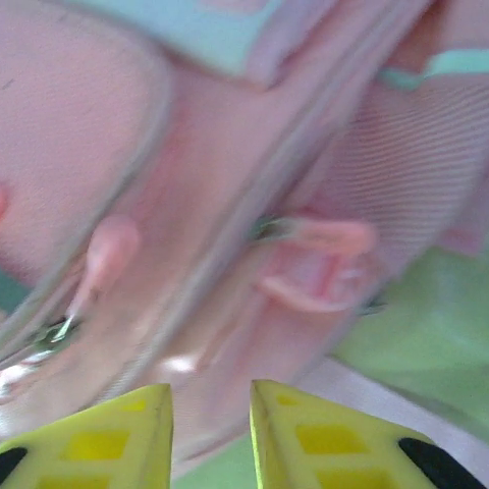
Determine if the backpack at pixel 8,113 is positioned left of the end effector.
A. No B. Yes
B
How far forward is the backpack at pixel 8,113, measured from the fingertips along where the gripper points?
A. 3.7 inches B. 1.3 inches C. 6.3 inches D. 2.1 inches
A
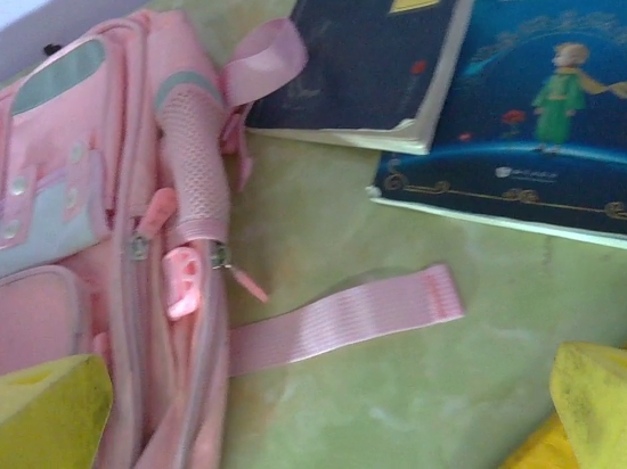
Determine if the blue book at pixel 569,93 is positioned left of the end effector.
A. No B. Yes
A
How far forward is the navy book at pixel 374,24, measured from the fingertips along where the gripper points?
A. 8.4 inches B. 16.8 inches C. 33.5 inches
A
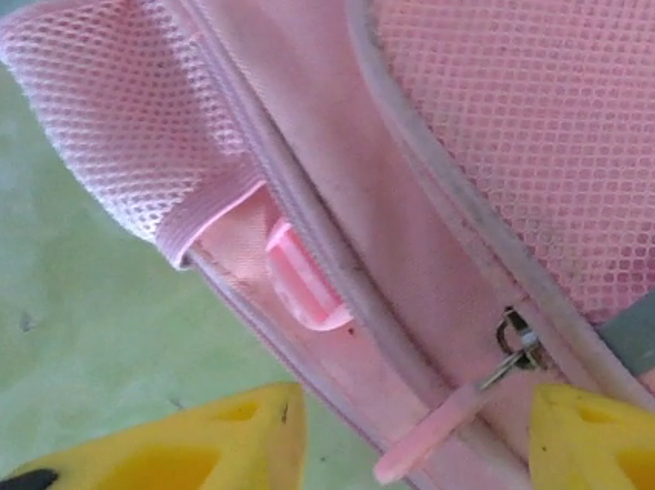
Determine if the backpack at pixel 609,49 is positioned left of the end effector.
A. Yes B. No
B
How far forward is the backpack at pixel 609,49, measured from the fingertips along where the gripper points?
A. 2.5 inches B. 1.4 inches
B
